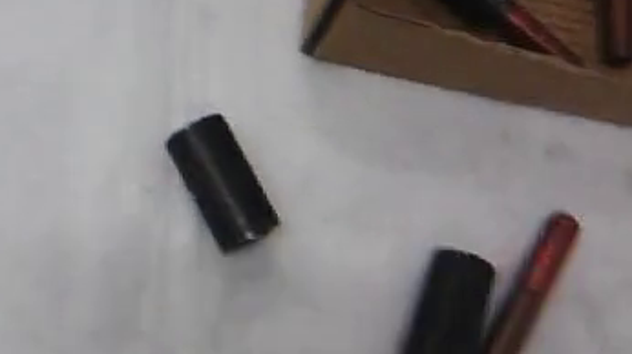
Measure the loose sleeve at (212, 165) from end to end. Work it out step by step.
Real size ≈ 3.6 cm
Edges: (190, 124), (254, 242)
Apparent size = √((254 - 190)² + (242 - 124)²) = 134 px
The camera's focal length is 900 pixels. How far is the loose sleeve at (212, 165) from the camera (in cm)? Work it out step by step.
Depth = focal length · real size / apparent size = 900 · 3.6 / 134 = 24.2 cm
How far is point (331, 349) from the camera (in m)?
0.25
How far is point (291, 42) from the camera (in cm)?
26.8
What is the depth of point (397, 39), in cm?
24.5
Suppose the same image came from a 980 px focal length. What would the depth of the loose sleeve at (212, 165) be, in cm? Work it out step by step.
Depth = focal length · real size / apparent size = 980 · 3.6 / 134 = 26.3 cm
